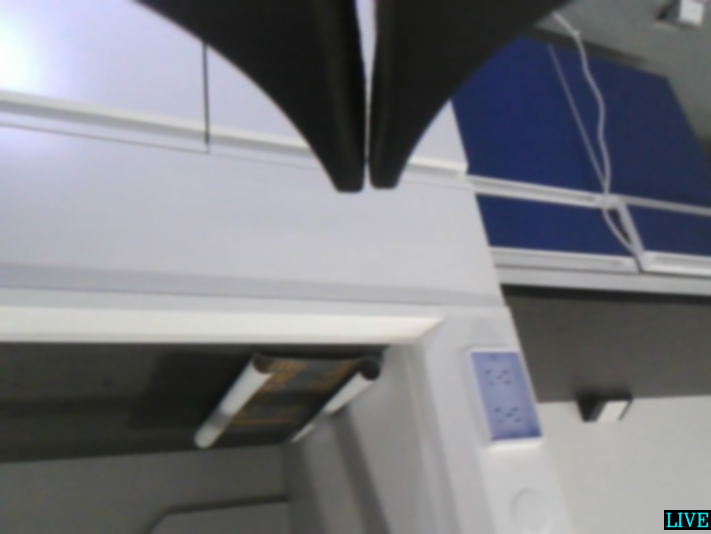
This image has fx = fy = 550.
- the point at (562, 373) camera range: 1.282 metres
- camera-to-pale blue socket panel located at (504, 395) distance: 0.577 metres
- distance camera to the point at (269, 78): 0.074 metres
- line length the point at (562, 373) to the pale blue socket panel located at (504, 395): 0.775 metres
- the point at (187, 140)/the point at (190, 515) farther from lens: The point at (190, 515)
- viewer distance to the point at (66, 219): 0.520 metres
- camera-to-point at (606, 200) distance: 1.027 metres
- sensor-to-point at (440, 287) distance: 0.638 metres
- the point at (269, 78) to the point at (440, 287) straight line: 0.573 metres
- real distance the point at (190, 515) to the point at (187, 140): 0.843 metres
